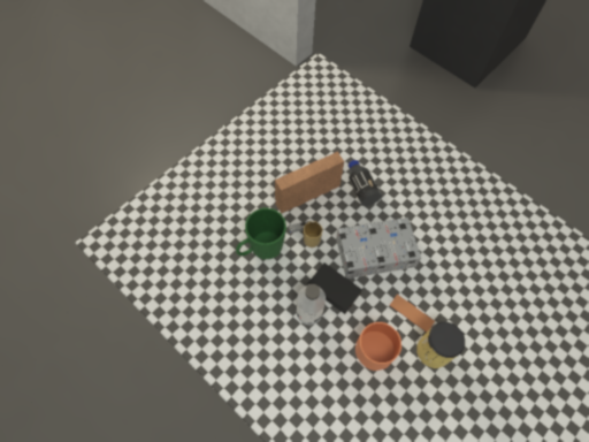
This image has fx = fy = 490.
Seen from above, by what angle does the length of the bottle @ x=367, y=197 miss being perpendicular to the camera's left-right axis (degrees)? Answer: 23
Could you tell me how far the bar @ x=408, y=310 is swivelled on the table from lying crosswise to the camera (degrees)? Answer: 39
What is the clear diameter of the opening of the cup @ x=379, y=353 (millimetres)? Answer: 82
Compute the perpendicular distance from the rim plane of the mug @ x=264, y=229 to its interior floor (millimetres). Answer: 101
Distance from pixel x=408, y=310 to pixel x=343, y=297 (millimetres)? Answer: 155
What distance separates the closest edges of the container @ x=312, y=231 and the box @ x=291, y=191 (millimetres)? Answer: 78
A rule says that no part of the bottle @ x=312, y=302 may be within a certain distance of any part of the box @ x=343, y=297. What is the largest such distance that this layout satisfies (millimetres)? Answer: 16
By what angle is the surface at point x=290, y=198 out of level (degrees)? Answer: 90
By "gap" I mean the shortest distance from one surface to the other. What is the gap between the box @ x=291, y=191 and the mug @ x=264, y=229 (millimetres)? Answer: 46
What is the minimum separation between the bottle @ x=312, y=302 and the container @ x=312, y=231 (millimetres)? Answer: 129
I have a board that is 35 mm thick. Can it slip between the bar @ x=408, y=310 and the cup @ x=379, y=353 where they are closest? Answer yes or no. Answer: Yes.
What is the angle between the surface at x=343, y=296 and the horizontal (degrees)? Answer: 0
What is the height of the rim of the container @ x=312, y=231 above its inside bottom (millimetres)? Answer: 56
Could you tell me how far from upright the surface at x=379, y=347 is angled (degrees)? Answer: 90
